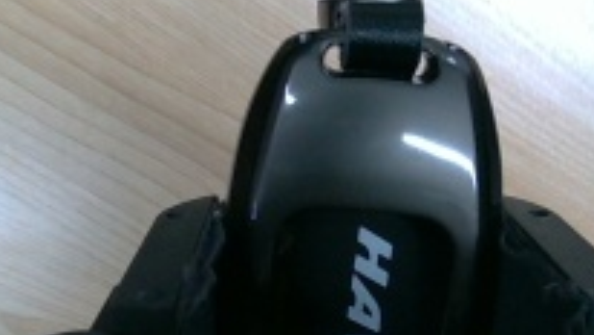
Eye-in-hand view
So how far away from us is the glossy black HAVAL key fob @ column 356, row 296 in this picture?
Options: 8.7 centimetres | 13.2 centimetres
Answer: 8.7 centimetres
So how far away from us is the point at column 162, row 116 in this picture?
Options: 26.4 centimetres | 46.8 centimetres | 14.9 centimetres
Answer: 26.4 centimetres
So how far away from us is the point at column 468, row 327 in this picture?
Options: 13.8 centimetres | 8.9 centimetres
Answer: 8.9 centimetres
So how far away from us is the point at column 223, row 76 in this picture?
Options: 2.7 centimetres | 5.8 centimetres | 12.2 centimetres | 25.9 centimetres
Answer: 25.9 centimetres
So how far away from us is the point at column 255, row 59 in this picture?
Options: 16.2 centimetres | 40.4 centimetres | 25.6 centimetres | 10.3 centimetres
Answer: 25.6 centimetres
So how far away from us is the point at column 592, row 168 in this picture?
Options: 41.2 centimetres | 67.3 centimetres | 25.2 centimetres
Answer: 25.2 centimetres
